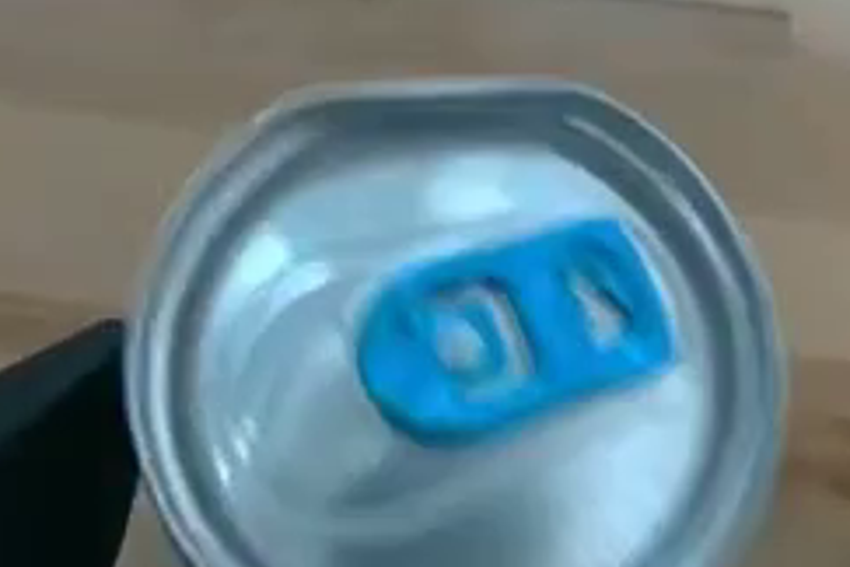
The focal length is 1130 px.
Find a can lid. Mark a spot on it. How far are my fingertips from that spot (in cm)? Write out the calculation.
Where the fingertips would meet: pixel (593, 380), depth ~ 10.9 cm
Can lid: pixel (459, 348), depth ~ 10.4 cm
Ahead = object depth - fingertip depth = 10.4 - 10.9 = -0.5 cm
Right of the fingertips ~ -1.3 cm
Down from the fingertips ~ -0.4 cm
Total distance = sqrt(ahead**2 + right**2 + down**2) = sqrt((-0.5)**2 + (-1.3)**2 + (-0.4)**2) = 1.4 cm
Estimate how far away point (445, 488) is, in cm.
10.1
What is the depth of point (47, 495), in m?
0.08
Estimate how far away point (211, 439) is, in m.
0.10
